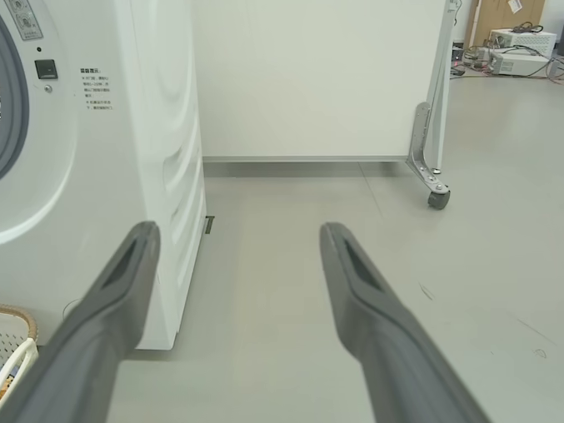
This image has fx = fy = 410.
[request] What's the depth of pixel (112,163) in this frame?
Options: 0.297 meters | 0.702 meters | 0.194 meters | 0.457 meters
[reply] 0.457 meters
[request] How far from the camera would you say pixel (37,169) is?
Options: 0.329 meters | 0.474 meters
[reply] 0.474 meters
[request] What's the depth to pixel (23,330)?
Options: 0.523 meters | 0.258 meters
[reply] 0.523 meters
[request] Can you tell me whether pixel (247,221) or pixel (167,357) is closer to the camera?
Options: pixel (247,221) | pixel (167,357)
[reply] pixel (167,357)
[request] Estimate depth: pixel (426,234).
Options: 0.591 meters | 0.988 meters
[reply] 0.988 meters
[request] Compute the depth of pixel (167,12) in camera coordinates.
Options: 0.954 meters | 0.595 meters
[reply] 0.595 meters
